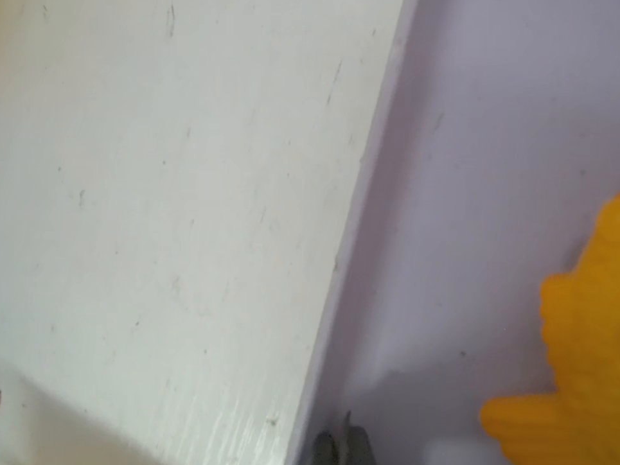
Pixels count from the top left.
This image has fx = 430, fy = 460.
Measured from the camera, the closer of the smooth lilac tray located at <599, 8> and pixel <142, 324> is the smooth lilac tray located at <599, 8>.
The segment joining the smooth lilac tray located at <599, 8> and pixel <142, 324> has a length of 13.3 centimeters.
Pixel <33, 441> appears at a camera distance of 15.3 centimeters.
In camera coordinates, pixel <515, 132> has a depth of 8.6 centimeters.
